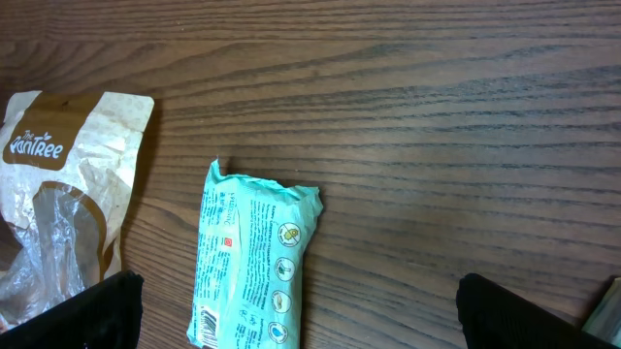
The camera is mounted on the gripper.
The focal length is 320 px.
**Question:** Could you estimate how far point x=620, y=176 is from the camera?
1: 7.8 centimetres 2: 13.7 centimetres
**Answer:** 2

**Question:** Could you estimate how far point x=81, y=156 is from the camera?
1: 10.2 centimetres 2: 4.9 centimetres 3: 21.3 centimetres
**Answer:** 3

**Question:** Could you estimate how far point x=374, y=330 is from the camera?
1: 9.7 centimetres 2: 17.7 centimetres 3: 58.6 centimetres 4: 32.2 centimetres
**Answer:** 2

